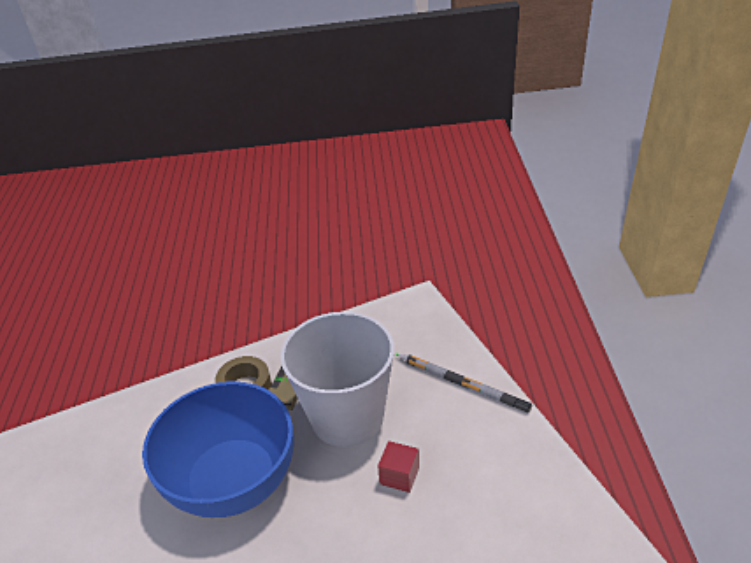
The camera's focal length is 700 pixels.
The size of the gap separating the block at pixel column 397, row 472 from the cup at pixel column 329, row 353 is 2.3 centimetres.
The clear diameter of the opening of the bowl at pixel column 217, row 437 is 11.2 centimetres.
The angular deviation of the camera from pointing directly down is 51°.
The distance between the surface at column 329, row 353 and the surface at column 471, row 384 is 12.9 centimetres.
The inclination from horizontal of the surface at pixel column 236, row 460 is 0°.
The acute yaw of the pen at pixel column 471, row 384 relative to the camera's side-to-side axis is 33°.
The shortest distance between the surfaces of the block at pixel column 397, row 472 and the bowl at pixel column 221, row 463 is 6.7 centimetres.
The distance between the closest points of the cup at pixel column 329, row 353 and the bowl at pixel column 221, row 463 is 1.2 centimetres.
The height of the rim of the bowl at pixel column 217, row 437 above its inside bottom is 4.9 centimetres.
